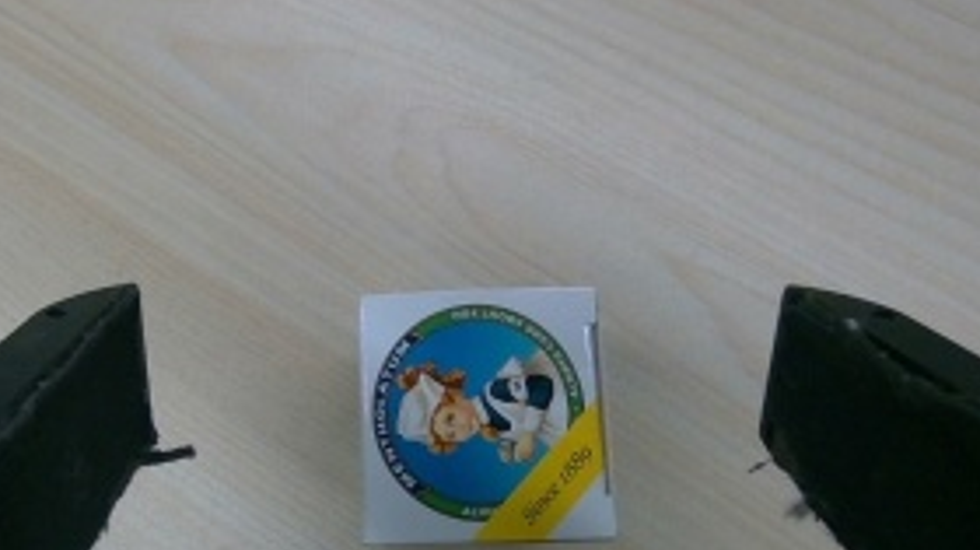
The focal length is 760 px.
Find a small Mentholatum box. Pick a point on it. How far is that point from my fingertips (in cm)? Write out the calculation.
Where the fingertips would meet: pixel (451, 320), depth ≈ 11.2 cm
Small Mentholatum box: pixel (481, 415), depth ≈ 13.4 cm
Forward = object depth - fingertip depth = 13.4 - 11.2 = 2.2 cm
Right of the fingertips ≈ 0.7 cm
Down from the fingertips ≈ 1.8 cm
Straight-line distance = √(forward² + right² + down²) = √(2.2² + 0.7² + 1.8²) = 2.9 cm
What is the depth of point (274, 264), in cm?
21.2
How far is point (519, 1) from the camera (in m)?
0.228
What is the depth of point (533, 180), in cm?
21.4
